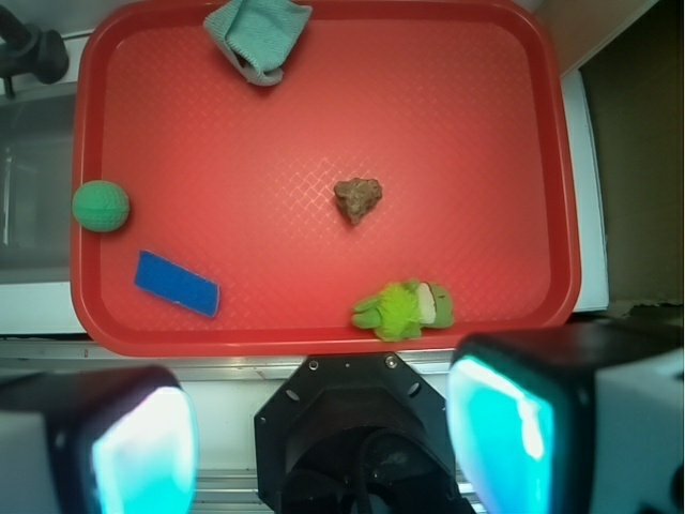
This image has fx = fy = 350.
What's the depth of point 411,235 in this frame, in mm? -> Around 290 mm.
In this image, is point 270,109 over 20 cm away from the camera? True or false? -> True.
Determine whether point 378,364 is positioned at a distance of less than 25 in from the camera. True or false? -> True.
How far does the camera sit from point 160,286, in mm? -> Approximately 273 mm.
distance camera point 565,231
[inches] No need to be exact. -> 11 in from the camera.
